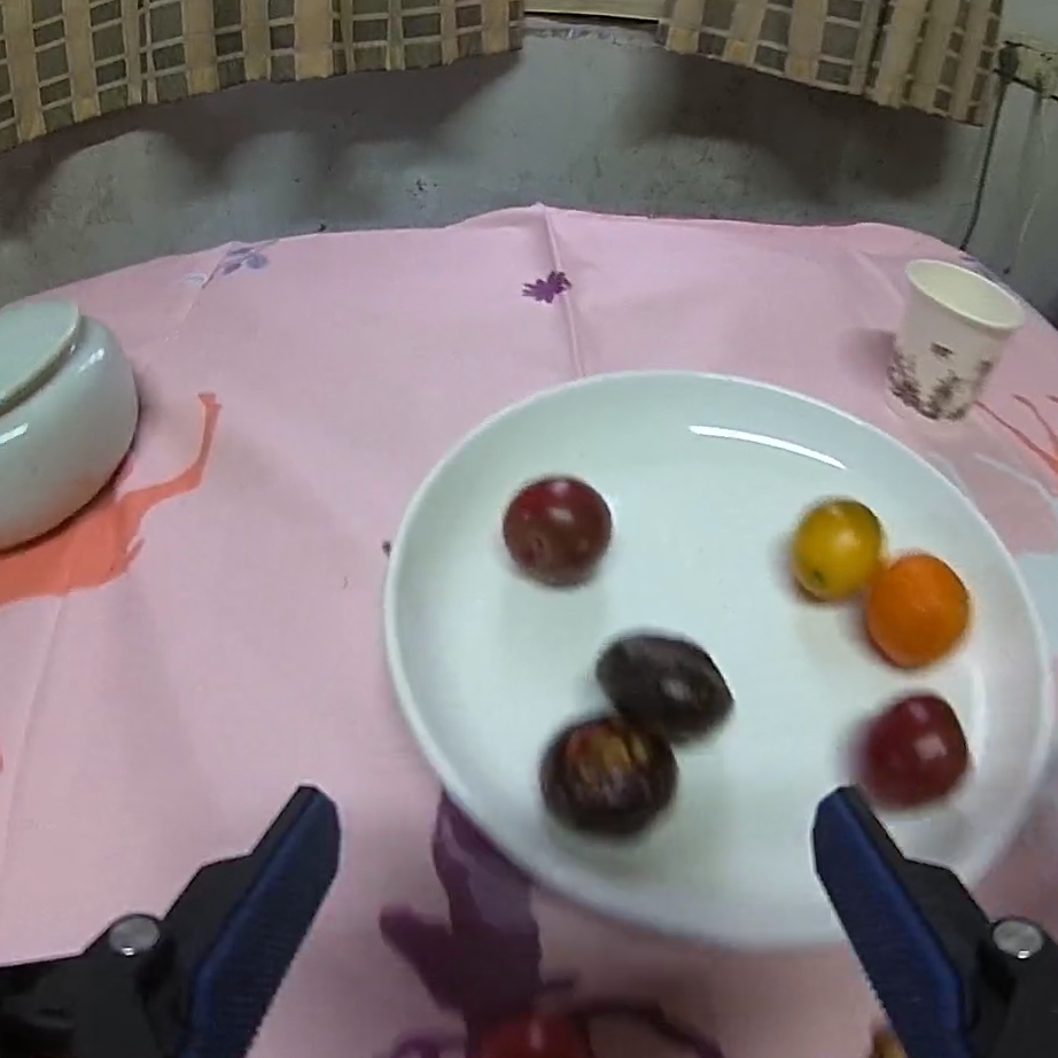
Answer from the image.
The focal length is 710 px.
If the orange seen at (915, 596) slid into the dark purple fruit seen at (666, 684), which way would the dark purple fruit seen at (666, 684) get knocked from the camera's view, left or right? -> Left
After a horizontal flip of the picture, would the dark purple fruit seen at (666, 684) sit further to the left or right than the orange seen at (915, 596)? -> Right
